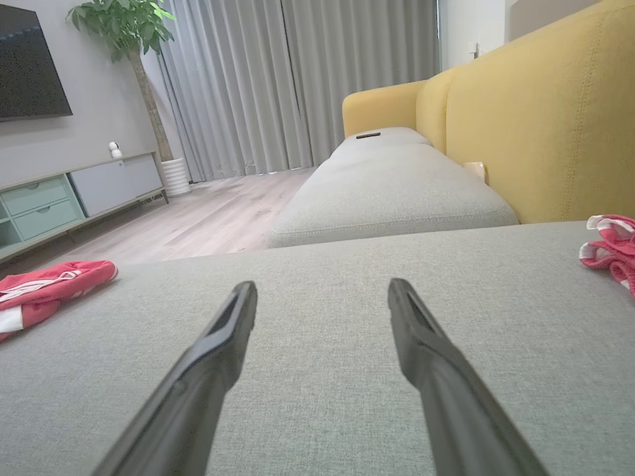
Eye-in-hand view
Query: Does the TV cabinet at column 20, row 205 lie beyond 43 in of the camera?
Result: Yes.
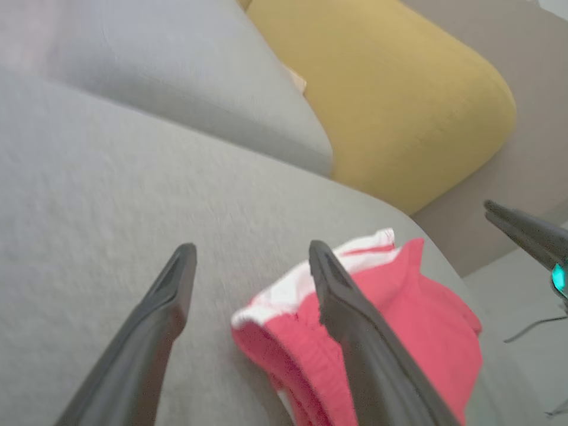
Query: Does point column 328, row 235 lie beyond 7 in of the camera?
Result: Yes.
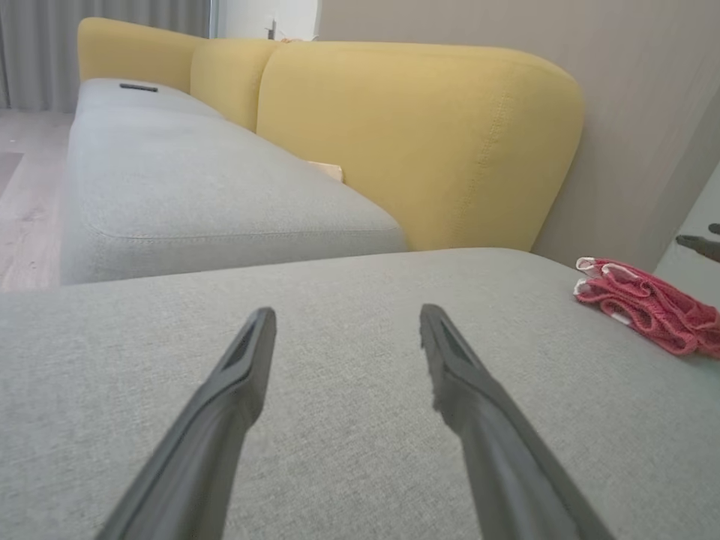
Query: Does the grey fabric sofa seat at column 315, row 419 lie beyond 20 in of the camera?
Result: No.
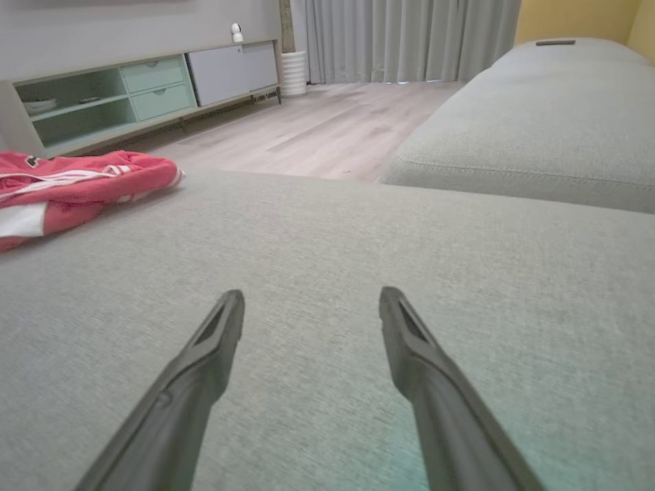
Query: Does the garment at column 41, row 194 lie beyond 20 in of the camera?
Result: No.
